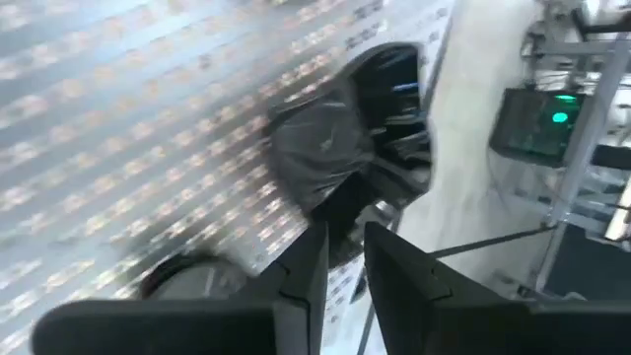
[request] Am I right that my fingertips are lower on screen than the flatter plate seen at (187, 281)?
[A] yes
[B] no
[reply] [B]
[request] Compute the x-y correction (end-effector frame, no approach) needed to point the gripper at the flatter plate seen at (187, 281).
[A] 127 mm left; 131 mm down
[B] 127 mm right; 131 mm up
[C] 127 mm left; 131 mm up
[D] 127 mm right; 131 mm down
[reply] [A]
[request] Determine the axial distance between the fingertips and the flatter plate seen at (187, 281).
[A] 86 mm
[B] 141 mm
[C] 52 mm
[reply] [B]
